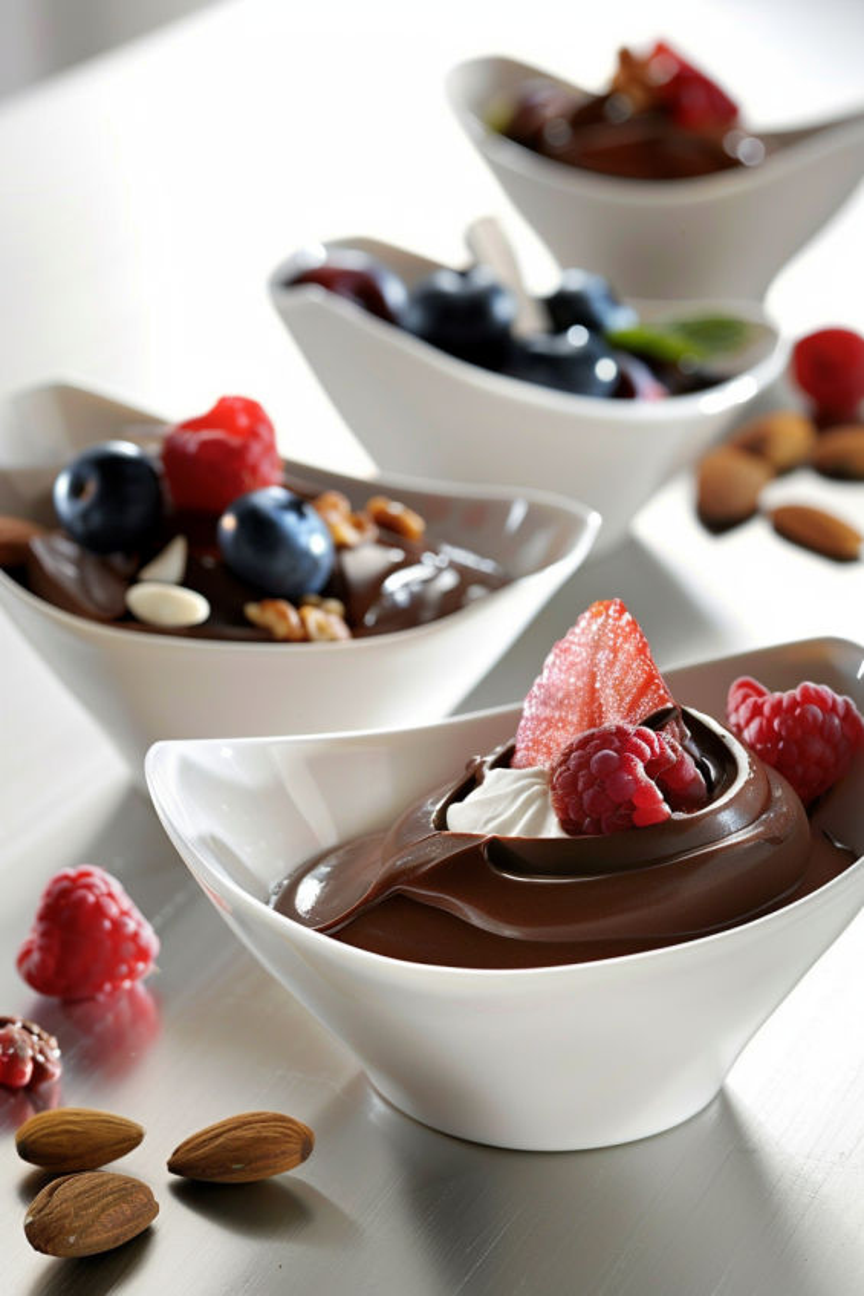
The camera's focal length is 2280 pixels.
Q: Actual length of the swirl of chocolate at [574, 872], please.
A: ~74 mm.
Q: I'm about to grab the blueberry at [277, 543]. How wide is it?
A: ~17 mm.
Q: What's the depth to the swirl of chocolate at [574, 872]?
A: ~313 mm.
Q: How long is the almond at [243, 1148] in reality?
A: ~21 mm.
